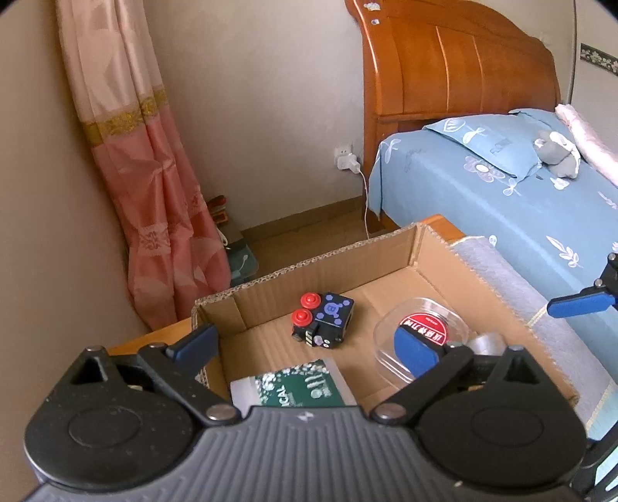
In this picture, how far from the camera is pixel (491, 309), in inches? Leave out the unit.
8.7
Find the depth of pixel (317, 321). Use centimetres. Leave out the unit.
25.6
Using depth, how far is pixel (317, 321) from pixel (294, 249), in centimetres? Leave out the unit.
96.9
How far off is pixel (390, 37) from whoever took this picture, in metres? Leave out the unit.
0.754
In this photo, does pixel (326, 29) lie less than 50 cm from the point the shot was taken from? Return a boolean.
false
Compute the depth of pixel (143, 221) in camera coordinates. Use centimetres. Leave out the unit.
66.3
